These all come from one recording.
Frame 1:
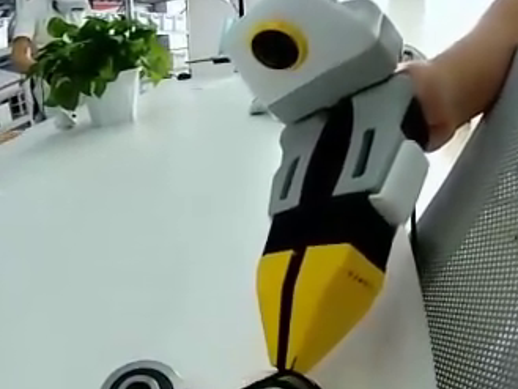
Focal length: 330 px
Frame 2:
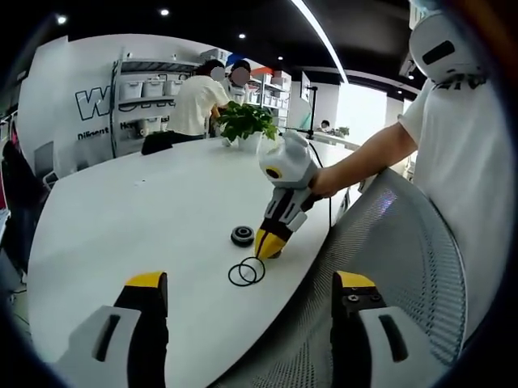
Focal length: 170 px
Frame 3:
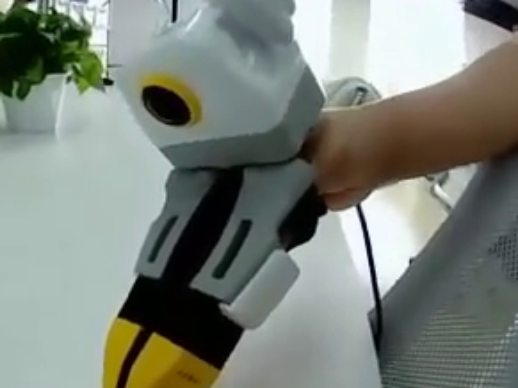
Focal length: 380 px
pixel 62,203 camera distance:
39 cm
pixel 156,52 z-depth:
14 cm
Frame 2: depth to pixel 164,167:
66 cm
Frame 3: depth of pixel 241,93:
14 cm
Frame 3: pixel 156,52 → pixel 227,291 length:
10 cm
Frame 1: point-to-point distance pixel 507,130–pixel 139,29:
79 cm
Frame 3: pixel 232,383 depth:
21 cm
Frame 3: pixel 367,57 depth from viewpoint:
550 cm
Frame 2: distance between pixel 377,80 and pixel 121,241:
646 cm
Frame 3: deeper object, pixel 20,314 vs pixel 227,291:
Pixel 20,314
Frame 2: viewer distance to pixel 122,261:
22 cm
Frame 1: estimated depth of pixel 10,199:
39 cm
